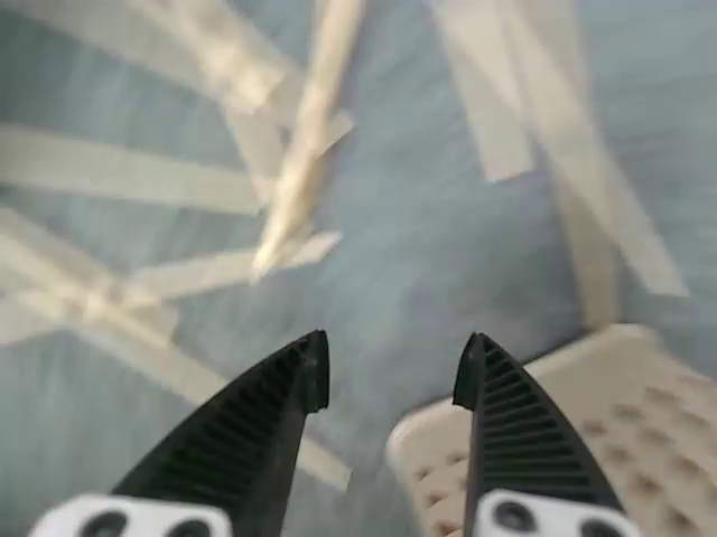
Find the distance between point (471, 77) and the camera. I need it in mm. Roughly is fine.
Roughly 245mm

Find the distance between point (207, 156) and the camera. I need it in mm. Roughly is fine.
Roughly 234mm

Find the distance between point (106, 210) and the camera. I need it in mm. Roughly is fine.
Roughly 230mm

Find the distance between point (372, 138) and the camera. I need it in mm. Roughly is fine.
Roughly 245mm

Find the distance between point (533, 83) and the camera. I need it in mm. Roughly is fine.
Roughly 250mm

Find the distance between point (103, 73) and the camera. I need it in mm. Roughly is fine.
Roughly 221mm

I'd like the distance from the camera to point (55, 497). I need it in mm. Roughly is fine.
Roughly 260mm

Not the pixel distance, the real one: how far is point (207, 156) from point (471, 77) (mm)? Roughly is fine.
Roughly 130mm

